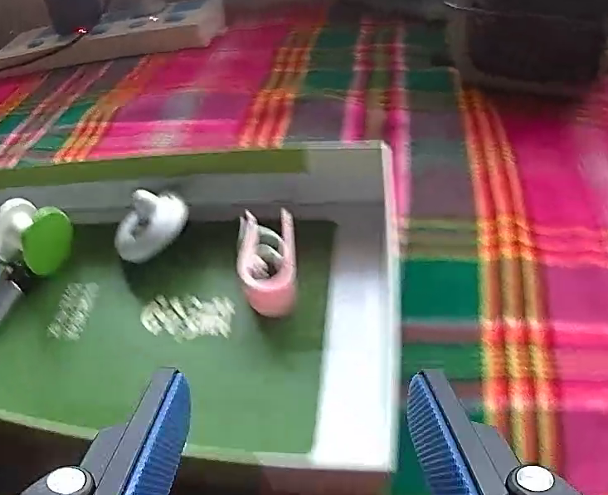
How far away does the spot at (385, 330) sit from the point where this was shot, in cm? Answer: Around 20.0 centimetres
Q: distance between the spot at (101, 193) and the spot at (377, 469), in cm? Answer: Around 20.6 centimetres
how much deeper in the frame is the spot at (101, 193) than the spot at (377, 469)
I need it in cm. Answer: Around 13.2 centimetres
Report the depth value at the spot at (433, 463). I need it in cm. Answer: Around 9.6 centimetres
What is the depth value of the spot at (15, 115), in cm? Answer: Around 39.4 centimetres
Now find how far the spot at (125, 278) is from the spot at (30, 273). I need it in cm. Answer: Around 5.4 centimetres
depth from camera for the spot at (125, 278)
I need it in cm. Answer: Around 23.4 centimetres
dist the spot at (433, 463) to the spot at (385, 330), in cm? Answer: Around 10.5 centimetres
